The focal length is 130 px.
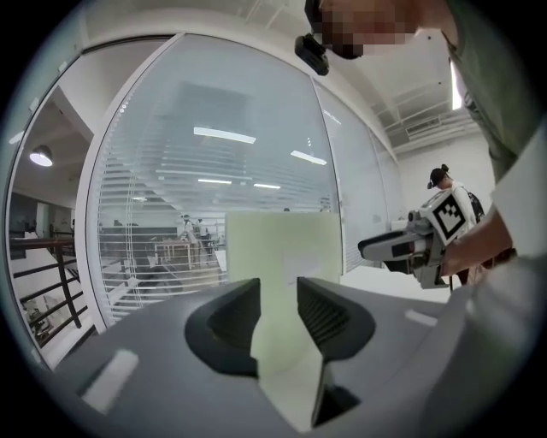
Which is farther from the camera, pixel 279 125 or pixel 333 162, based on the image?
pixel 333 162

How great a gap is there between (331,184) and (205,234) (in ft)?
2.164

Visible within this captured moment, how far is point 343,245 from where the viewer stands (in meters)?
0.667

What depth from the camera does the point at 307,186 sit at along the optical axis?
589 millimetres

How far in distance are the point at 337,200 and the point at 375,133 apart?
70.30 inches

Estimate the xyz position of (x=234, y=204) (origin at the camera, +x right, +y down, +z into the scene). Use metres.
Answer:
(-0.136, -0.044, 0.420)

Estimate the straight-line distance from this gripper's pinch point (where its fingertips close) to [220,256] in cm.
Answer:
33.5

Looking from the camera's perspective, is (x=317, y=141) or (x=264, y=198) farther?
(x=317, y=141)

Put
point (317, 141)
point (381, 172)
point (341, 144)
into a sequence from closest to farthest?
1. point (317, 141)
2. point (341, 144)
3. point (381, 172)

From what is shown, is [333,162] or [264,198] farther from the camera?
[333,162]

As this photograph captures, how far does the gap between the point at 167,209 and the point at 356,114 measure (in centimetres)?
194.2

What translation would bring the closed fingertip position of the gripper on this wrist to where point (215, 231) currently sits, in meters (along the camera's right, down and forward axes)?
(-0.194, -0.008, 0.273)

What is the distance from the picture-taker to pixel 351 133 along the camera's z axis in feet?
3.059

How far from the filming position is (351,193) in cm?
77.4

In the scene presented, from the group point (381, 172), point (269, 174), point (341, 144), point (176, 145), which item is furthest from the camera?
point (381, 172)

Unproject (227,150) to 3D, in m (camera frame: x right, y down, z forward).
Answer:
(-0.169, -0.239, 0.415)

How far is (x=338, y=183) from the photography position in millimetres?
700

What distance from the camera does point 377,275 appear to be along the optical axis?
494 millimetres

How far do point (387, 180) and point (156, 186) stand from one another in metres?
2.154

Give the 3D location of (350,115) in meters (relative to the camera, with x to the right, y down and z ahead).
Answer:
(0.797, -1.074, 1.026)

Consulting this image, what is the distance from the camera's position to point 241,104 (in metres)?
0.449

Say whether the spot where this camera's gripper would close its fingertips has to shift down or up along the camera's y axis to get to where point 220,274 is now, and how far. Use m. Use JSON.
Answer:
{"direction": "down", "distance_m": 0.130}

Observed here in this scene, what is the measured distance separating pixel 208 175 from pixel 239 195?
0.405 ft

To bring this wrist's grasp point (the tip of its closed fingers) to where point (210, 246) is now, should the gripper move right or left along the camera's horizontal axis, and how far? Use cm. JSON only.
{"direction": "left", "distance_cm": 20.8}

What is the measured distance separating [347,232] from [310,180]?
384 millimetres

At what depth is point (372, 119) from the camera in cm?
152.8

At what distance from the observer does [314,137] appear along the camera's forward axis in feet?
2.160
